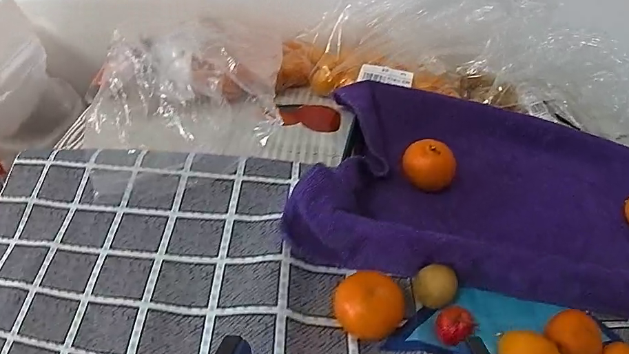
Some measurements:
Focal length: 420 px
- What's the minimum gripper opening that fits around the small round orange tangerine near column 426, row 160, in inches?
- 1.7 inches
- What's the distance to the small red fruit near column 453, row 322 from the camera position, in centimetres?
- 23.2 centimetres
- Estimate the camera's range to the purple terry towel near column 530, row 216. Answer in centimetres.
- 32.7 centimetres
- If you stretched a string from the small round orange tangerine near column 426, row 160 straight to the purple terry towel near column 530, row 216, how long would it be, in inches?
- 3.9 inches
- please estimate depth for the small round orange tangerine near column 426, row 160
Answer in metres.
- 0.311 metres
